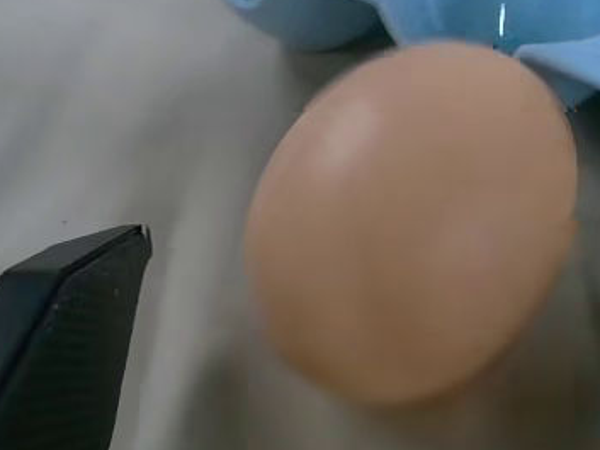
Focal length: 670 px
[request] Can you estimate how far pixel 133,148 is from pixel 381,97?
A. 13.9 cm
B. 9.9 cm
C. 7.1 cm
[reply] C
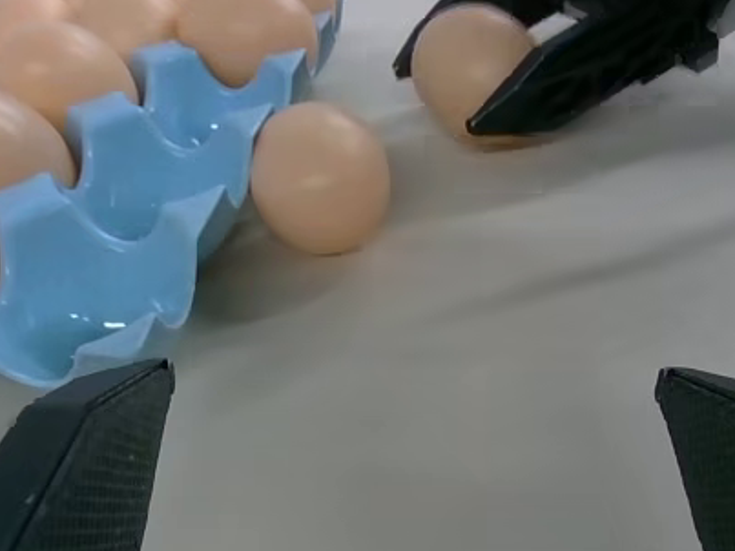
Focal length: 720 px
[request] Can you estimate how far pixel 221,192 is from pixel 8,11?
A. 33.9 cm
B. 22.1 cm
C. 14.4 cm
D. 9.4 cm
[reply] C
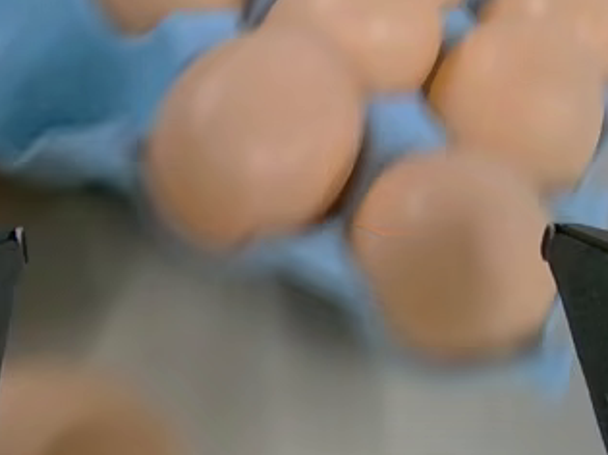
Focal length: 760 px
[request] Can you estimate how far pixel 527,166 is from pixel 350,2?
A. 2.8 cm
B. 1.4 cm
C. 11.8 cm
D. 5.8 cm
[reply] D
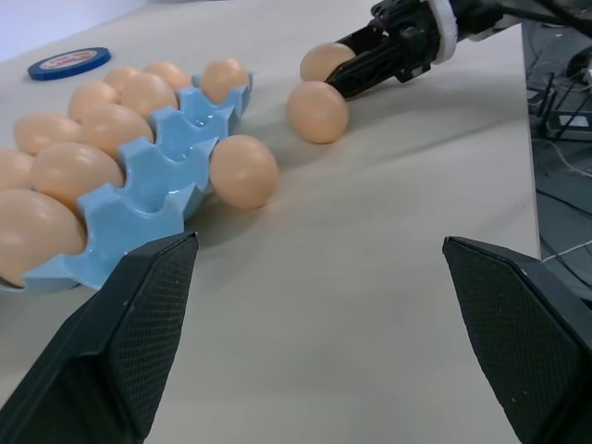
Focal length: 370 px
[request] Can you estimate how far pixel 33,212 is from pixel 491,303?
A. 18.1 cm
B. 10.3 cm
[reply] A
